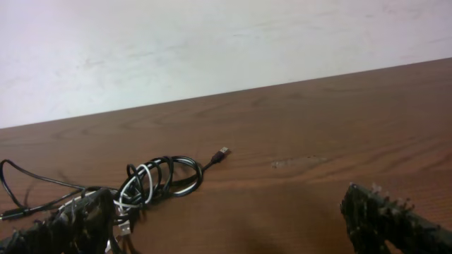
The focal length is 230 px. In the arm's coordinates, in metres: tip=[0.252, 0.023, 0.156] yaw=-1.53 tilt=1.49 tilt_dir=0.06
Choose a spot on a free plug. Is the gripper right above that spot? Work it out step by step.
Free plug: at (222, 152)
Going straight down, the gripper lands: below the image
Gap right in the image ~ -0.037 m
Gap up in the image ~ 0.256 m
Image right, in the arm's axes = (cos(yaw), sin(yaw)) = (cos(-1.53), sin(-1.53)) = (0.041, -0.999)
Image up, in the arm's axes = (-sin(yaw), cos(yaw)) = (0.999, 0.041)
Move = gap right * image right + gap up * image up = -0.037 * (0.041, -0.999) + 0.256 * (0.999, 0.041) = (0.254, 0.047) m
Goal = tip + move = (0.252, 0.023) + (0.254, 0.047) = (0.506, 0.070) m
Length of the move = sqrt(0.254**2 + 0.047**2) = 0.258 m
Lined up (within 0.02 m)? 0.258 >= 0.02, so no
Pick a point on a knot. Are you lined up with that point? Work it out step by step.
Knot: at (159, 179)
Going straight down, the gripper lands: below the image
Gap right in the image ~ -0.131 m
Gap up in the image ~ 0.197 m
Image right, in the arm's axes = (cos(yaw), sin(yaw)) = (cos(-1.53), sin(-1.53)) = (0.041, -0.999)
Image up, in the arm's axes = (-sin(yaw), cos(yaw)) = (0.999, 0.041)
Move = gap right * image right + gap up * image up = -0.131 * (0.041, -0.999) + 0.197 * (0.999, 0.041) = (0.191, 0.139) m
Goal = tip + move = (0.252, 0.023) + (0.191, 0.139) = (0.443, 0.162) m
Length of the move = sqrt(0.191**2 + 0.139**2) = 0.236 m
Lined up (within 0.02 m)? 0.236 >= 0.02, so no
